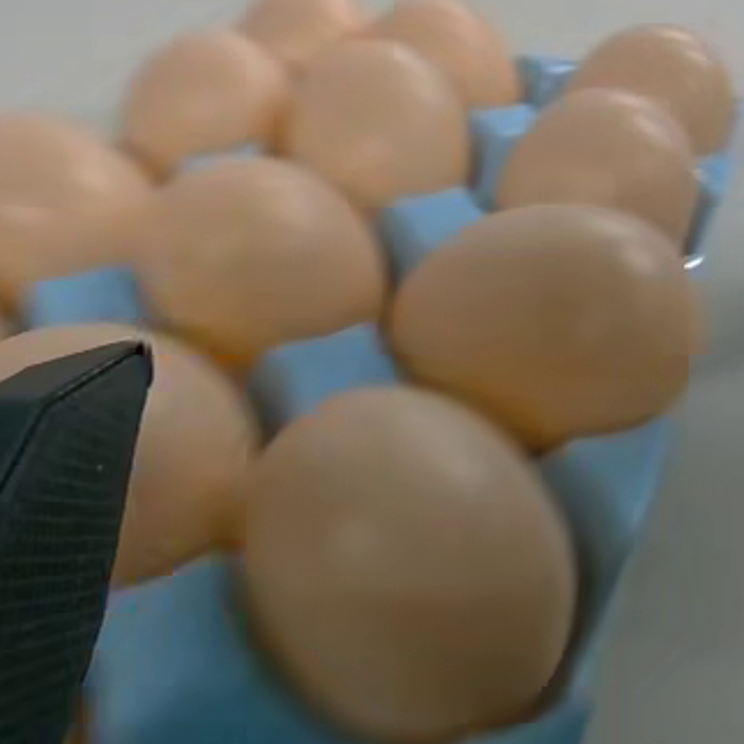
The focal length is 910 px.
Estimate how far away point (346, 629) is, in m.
0.11
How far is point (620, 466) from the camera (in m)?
0.13
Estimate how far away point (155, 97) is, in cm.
21.3
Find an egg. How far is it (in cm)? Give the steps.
Pixel: (406, 560)
Edges: (314, 411), (495, 724)
Apparent span = √((495 - 314)² + (724 - 411)²) = 362 px
Actual span ≈ 4.6 cm
Depth = focal length × actual span / apparent span = 910 × 4.6 / 362 = 11.6 cm
